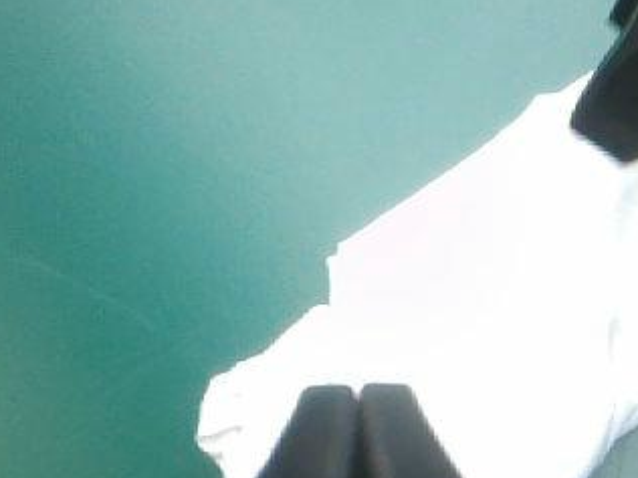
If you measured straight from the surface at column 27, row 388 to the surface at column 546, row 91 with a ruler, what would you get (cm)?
Around 27.1 cm
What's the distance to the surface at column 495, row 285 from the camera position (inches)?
Around 15.8 in
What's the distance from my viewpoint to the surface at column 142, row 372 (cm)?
Around 45.3 cm
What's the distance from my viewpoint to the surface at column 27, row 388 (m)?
Around 0.463 m
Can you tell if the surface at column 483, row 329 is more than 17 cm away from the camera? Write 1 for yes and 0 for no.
1
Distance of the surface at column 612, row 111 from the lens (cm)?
Around 29.9 cm
